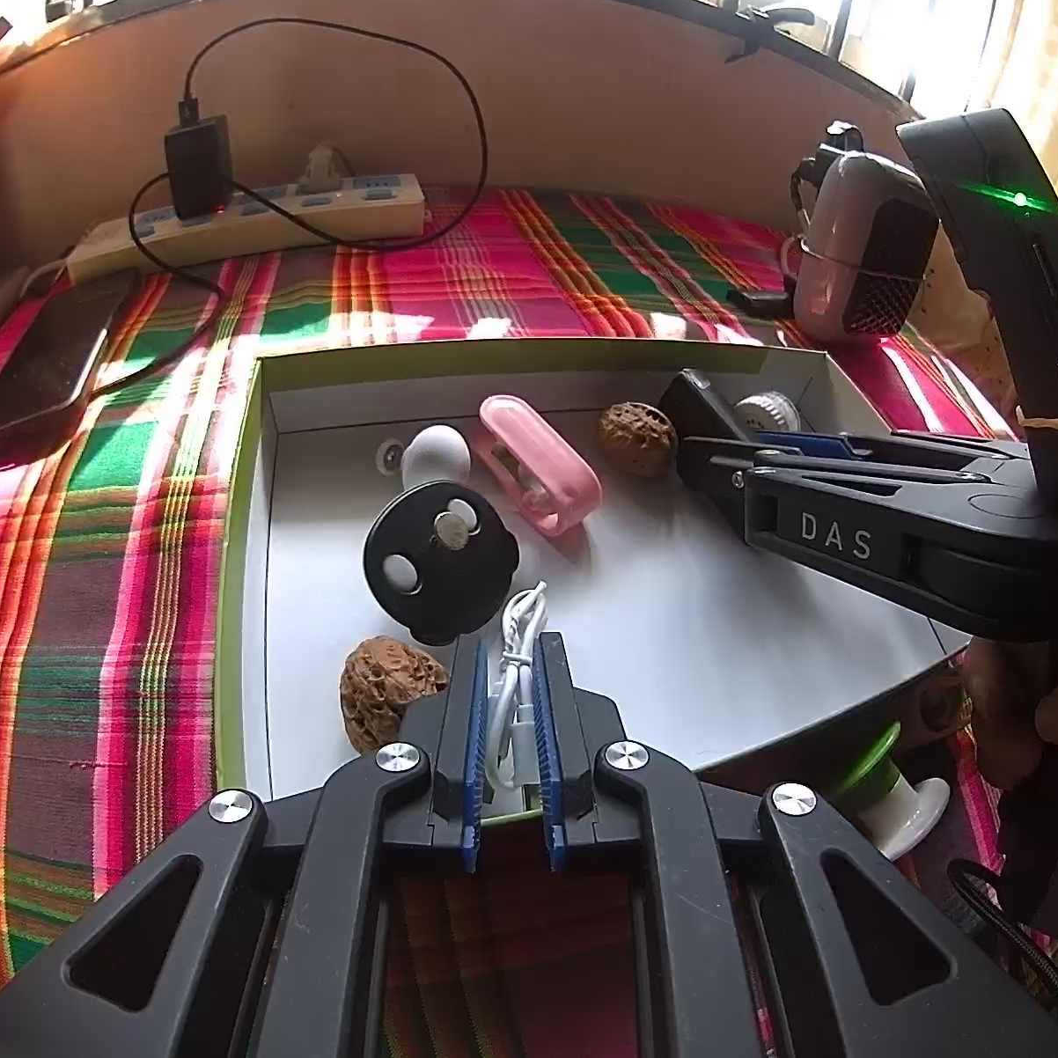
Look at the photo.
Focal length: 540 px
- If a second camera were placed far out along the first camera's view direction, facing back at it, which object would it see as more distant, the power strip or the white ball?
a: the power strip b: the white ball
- b: the white ball
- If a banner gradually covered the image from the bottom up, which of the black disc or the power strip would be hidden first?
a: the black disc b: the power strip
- a: the black disc
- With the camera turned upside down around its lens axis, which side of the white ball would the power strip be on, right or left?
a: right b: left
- a: right
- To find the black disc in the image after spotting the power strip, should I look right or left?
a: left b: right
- b: right
